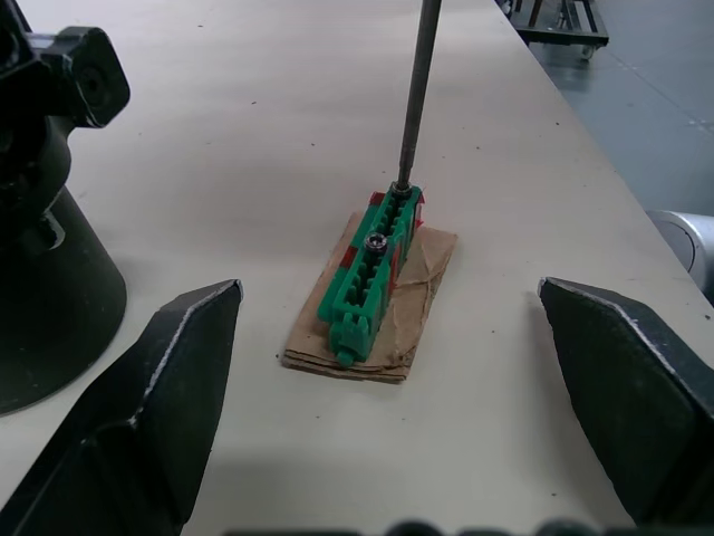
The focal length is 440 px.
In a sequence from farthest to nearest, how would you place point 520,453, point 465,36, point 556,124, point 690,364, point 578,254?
point 465,36 > point 556,124 > point 578,254 > point 520,453 > point 690,364

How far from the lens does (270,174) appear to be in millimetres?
151

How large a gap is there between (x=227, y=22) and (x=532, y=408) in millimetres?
260

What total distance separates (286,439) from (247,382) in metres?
0.017

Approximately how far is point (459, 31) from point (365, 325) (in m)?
0.203

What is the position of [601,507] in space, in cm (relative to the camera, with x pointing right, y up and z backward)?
(4.4, -4.3, -7.8)

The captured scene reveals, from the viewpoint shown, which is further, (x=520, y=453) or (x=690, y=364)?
(x=520, y=453)

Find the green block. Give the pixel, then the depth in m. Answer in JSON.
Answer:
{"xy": [368, 278], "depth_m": 0.098}

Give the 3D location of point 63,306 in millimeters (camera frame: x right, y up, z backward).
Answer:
(-58, -8, -87)

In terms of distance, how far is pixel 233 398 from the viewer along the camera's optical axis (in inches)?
3.78

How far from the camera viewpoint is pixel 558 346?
0.098 meters

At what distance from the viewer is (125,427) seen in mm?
56

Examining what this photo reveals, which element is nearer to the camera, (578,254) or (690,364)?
(690,364)

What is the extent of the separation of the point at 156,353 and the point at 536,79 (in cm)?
19.4

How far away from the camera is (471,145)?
0.160m

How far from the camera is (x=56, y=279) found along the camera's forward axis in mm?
83

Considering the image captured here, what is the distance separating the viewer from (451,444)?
0.087m

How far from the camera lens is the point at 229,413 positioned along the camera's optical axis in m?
0.093
